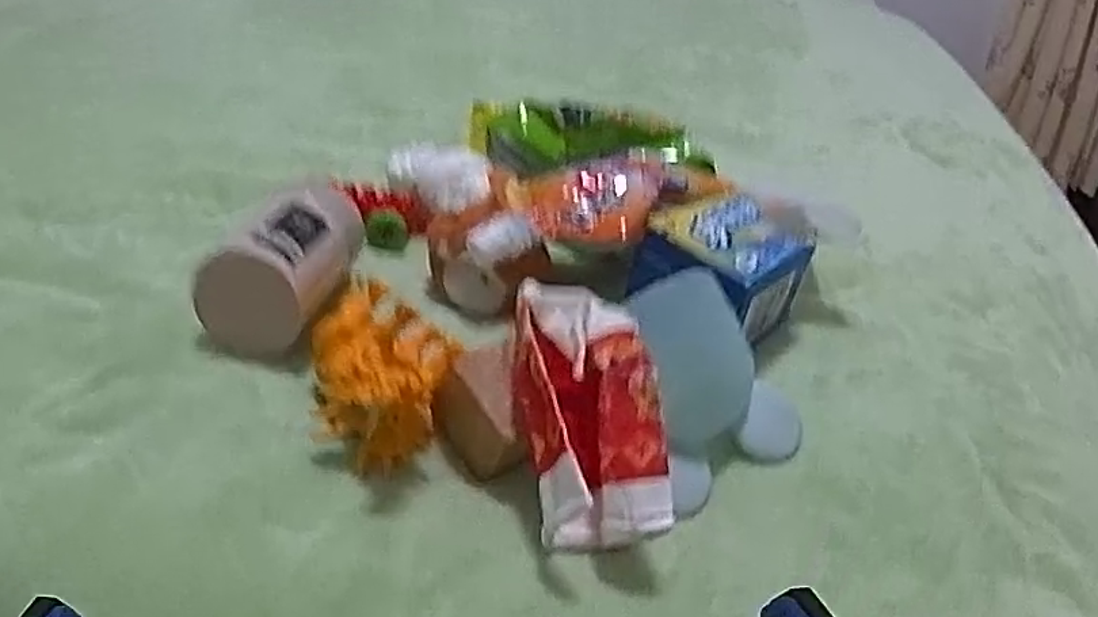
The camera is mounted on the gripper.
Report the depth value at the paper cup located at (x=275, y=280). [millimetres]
The paper cup located at (x=275, y=280) sits about 303 mm away.

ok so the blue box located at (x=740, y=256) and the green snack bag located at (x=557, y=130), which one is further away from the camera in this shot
That would be the green snack bag.

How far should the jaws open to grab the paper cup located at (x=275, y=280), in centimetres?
Just about 4.6 cm.

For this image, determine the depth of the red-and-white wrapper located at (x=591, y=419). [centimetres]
24.5 cm or so.

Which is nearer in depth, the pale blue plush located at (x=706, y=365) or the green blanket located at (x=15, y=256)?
The pale blue plush.

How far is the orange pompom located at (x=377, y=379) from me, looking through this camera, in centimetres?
That's 27.3 cm.

